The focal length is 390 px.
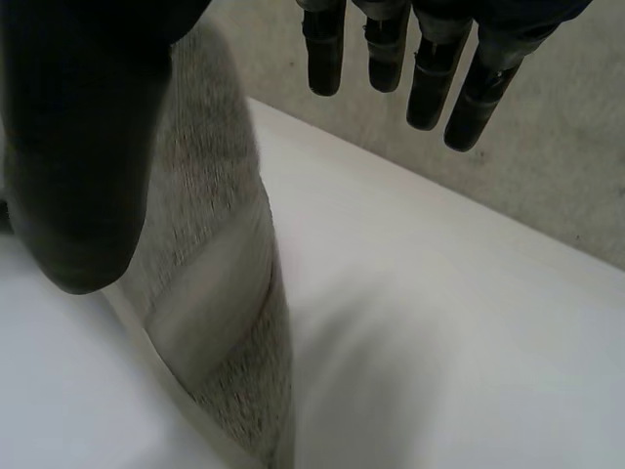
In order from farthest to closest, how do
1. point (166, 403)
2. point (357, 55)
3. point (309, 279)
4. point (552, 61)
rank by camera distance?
point (357, 55) > point (552, 61) > point (309, 279) > point (166, 403)

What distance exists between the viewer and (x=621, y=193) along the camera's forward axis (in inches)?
21.92

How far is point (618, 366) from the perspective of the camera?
0.41 metres

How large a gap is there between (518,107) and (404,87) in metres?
0.19

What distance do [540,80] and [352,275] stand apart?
16.94 inches

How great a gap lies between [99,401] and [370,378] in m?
0.22

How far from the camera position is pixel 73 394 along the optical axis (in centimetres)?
27.8

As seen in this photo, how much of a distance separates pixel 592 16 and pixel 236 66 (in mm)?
663

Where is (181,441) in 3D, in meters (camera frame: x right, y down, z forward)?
(-0.091, 0.149, 0.270)

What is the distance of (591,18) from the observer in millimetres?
526

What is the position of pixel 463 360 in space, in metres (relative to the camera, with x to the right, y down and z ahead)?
(0.152, 0.127, 0.377)

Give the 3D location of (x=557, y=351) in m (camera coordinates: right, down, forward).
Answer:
(0.268, 0.130, 0.412)

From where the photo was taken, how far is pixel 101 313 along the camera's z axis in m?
0.33

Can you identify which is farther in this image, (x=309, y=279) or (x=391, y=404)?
(x=309, y=279)

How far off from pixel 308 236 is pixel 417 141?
34.5cm

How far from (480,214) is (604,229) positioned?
0.18m

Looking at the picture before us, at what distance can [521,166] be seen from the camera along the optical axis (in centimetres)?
61.8

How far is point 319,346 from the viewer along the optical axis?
35.5 cm

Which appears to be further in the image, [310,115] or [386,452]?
[310,115]

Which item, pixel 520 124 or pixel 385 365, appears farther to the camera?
pixel 520 124

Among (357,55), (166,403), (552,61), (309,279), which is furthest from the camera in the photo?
(357,55)

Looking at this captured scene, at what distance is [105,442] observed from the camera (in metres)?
0.26

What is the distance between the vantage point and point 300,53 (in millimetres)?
781
